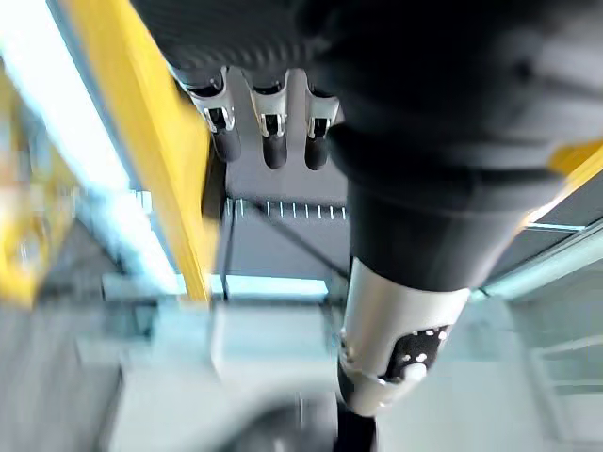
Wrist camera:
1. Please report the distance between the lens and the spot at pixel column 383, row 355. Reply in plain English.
The z-distance from the camera to the spot at pixel column 383, row 355 is 9.5 cm.
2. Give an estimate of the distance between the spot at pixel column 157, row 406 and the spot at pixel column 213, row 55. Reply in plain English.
A straight line from the spot at pixel column 157, row 406 to the spot at pixel column 213, row 55 would be 208.6 cm long.
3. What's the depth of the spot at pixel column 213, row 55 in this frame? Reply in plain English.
The spot at pixel column 213, row 55 is at a depth of 8.5 cm.
